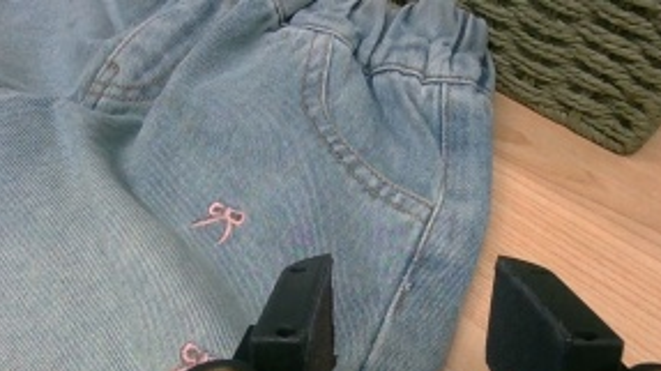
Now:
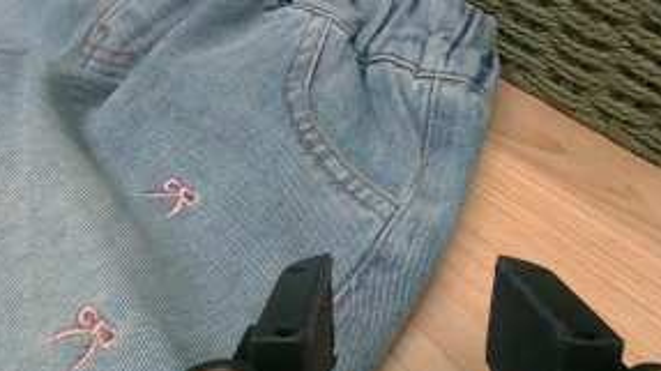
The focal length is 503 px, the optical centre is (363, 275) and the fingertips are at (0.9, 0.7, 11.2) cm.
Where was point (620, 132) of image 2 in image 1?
[581, 123]
